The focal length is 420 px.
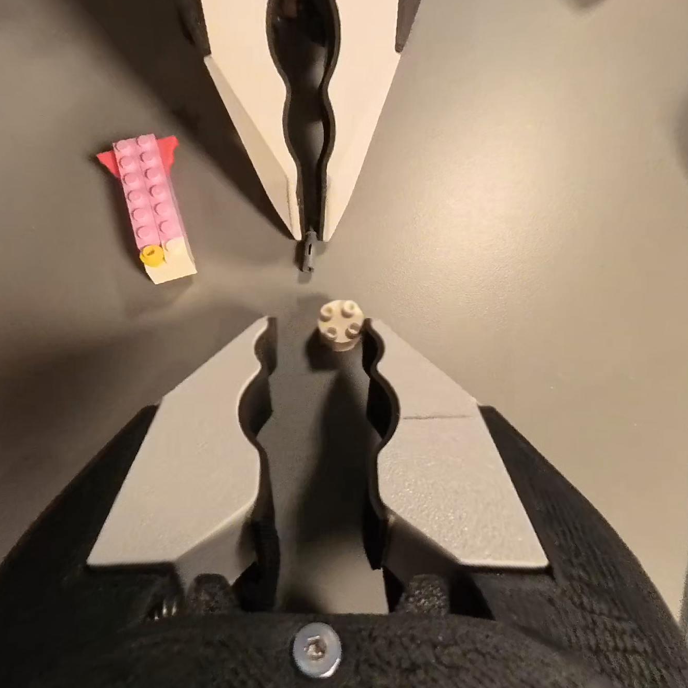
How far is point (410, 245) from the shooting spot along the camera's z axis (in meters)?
0.17

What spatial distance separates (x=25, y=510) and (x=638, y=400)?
0.694 feet

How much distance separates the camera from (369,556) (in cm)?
12.8

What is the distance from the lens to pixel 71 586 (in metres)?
0.06

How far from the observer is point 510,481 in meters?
0.08

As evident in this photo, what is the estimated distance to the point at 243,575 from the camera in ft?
0.41

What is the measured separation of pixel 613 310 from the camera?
0.549 ft

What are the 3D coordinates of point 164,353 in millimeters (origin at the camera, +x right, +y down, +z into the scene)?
(-66, 4, 148)

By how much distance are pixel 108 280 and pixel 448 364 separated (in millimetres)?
132

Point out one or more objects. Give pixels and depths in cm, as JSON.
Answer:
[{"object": "round beige four-stud brick", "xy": [340, 325], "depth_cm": 14.8}]

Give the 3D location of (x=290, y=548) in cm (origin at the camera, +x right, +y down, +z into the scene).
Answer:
(-1.7, 6.6, 12.9)

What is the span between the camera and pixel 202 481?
0.244 feet

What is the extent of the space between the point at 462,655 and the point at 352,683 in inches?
0.53

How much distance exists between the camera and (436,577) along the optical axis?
60mm

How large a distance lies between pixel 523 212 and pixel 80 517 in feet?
0.60
